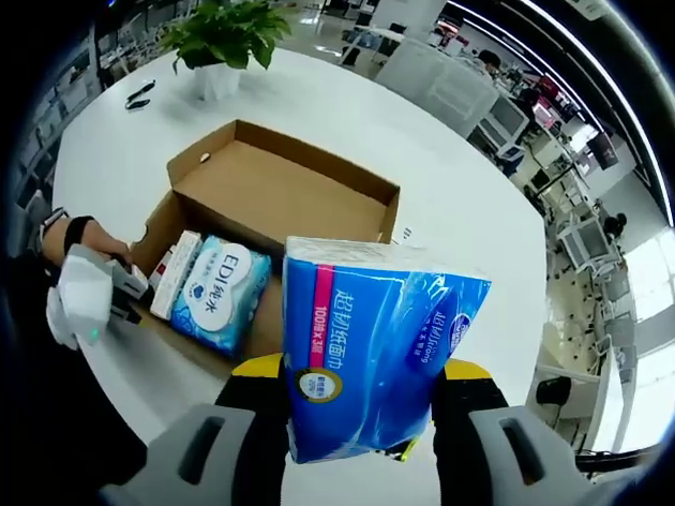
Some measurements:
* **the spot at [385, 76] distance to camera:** 71.6 cm
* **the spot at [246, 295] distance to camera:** 25.0 cm
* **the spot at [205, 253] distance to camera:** 24.9 cm
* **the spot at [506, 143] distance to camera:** 153.6 cm
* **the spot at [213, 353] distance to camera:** 22.6 cm
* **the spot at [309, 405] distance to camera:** 7.4 cm
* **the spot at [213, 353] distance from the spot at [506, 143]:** 250.9 cm
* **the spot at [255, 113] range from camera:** 47.0 cm
